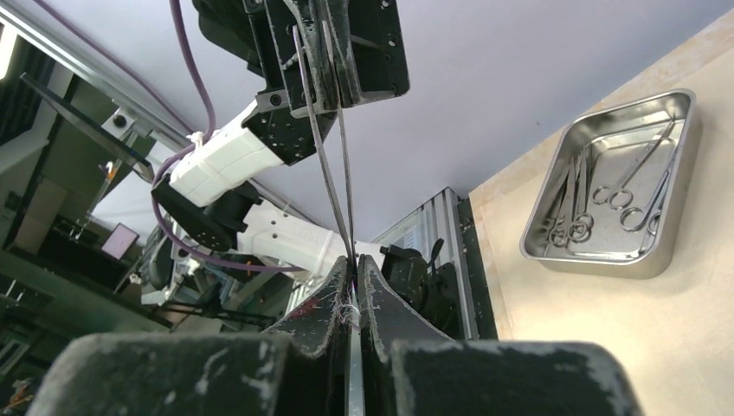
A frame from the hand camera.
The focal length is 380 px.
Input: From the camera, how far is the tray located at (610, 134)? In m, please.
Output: 0.536m
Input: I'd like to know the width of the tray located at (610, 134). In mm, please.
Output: 167mm
